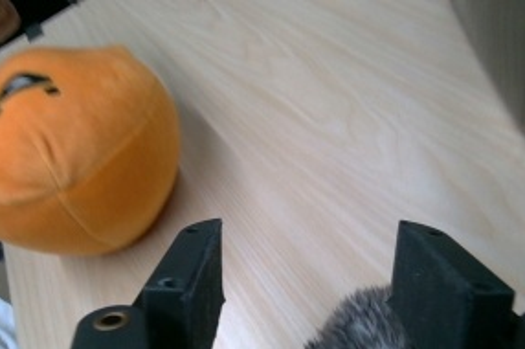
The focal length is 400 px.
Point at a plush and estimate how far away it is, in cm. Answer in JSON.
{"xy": [63, 158], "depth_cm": 17.9}
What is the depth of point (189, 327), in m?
0.073
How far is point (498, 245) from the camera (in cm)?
18.1
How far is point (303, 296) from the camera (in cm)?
19.6
